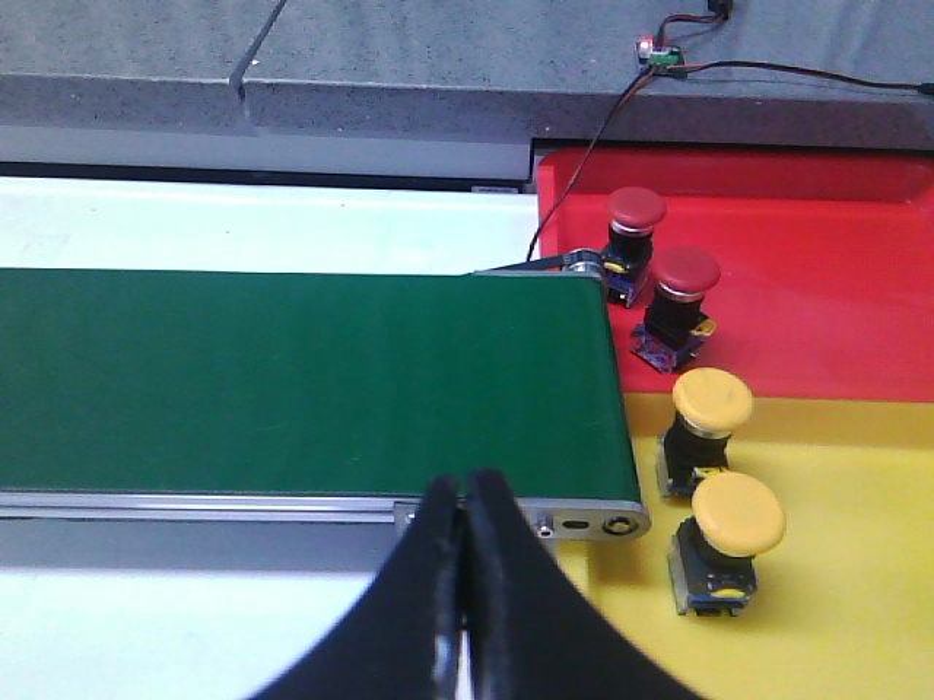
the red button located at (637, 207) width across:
3.5 cm.
